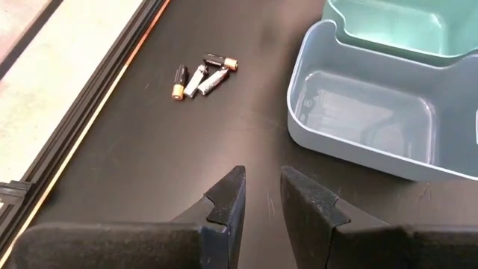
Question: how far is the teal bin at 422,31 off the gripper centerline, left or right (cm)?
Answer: right: 26.7

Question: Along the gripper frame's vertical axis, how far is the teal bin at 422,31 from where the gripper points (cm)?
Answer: up: 8.3

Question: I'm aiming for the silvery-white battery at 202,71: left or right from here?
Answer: left

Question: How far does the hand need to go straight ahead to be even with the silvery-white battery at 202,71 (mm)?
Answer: 245

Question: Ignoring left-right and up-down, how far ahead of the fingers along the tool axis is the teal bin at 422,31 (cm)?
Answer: 30.5

